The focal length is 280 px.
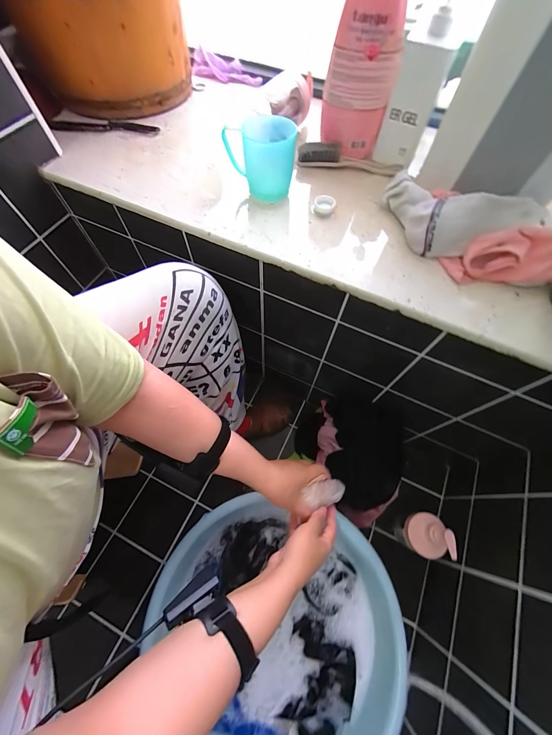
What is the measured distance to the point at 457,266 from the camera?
414mm

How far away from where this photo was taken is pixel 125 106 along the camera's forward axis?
555 millimetres

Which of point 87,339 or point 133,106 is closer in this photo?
point 87,339

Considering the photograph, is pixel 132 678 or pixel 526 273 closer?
pixel 132 678

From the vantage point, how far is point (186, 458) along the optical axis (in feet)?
1.222

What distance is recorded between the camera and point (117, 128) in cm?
55.2

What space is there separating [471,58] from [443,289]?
0.312 metres

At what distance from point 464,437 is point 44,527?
810 millimetres

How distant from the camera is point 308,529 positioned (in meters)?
0.417

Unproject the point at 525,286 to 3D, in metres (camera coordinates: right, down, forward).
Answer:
(0.364, -0.118, 0.404)

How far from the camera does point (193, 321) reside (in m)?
0.420

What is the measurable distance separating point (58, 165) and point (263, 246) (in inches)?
16.61

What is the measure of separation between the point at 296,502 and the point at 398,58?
0.702 m

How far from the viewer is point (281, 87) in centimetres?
50.6

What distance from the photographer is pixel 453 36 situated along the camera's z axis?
41.0 cm

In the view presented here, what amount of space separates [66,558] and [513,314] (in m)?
0.591

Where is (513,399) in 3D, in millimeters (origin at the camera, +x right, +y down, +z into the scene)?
(380, 52, 443)

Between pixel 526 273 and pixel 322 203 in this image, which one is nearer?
pixel 526 273

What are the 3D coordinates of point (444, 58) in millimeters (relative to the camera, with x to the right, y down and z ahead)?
(255, -467, 419)

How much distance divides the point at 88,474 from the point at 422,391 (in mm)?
541

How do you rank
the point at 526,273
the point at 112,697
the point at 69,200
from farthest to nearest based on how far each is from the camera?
the point at 69,200 > the point at 526,273 > the point at 112,697

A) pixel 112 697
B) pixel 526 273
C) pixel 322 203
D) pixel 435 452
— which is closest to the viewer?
pixel 112 697

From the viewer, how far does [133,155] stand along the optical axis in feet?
1.732
